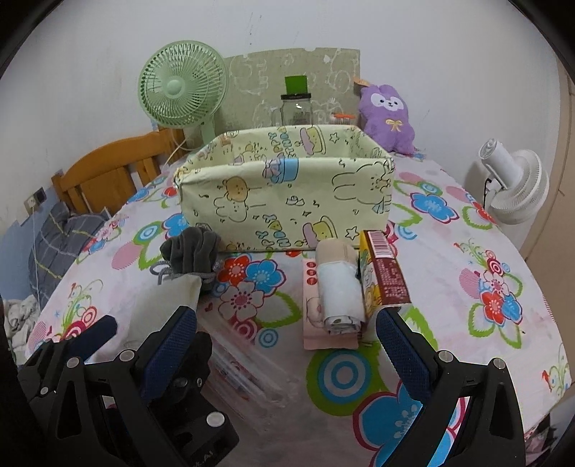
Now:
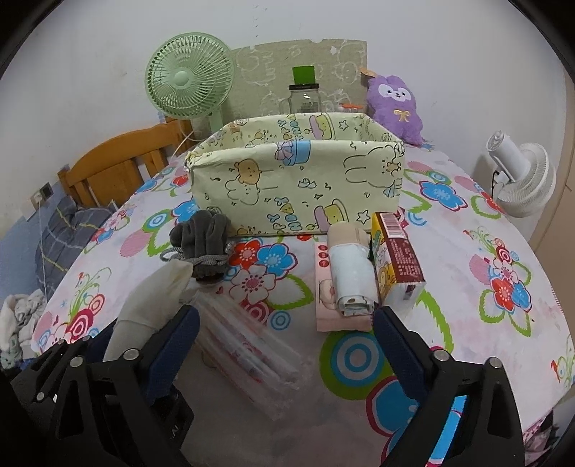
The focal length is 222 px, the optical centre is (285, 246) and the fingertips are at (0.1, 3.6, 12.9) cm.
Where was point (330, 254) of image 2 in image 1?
[317, 272]
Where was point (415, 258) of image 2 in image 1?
[402, 279]
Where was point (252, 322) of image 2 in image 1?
[240, 340]
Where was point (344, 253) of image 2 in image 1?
[331, 272]
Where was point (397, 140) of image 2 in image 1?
[387, 156]
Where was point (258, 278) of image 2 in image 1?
[247, 295]
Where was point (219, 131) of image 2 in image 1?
[209, 144]
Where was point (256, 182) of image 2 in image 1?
[244, 199]
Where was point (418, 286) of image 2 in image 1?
[405, 306]
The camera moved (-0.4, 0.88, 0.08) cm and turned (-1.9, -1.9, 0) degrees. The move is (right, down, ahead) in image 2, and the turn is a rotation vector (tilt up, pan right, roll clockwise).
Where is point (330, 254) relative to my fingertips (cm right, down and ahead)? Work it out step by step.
In image 1: (317, 272)
Lens distortion: small
Corrected for the turn = (317, 272) rotated by (1.9, 1.9, 0) degrees = (324, 265)
Shift in y = 265 - 254 = 11 px
Pixels from centre = 265 - 246 = 19 px
Depth = (focal length · move down - pixels from centre · move ahead) / shift = (222 · 0.88 - 19 · 0.08) / 11 = (195.36 - 1.52) / 11 = 193.84 / 11 = 17.6 cm
Right of the camera = (x - centre x) · depth / focal length = (330 - 285) · 17.6 / 222 = 3.6 cm
Down from the camera = (y - centre y) · depth / focal length = (254 - 246) · 17.6 / 222 = 0.6 cm
From the fingertips = (right, down, depth) - fingertips = (3.6, 0.6, 17.6) - (0.1, 3.6, 12.9) = (3.5, -3.0, 4.7) cm
Between the fingers? no
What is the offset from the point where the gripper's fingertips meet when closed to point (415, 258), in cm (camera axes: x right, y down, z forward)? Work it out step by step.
In image 1: (402, 279)
Lens distortion: too large to triangulate
Depth ≈ 12.2 cm
Right of the camera ≈ 8.2 cm
Down from the camera ≈ 0.8 cm
From the fingertips = (right, down, depth) - fingertips = (8.2, 0.8, 12.2) - (0.1, 3.6, 12.9) = (8.1, -2.8, -0.7) cm
Between the fingers? no
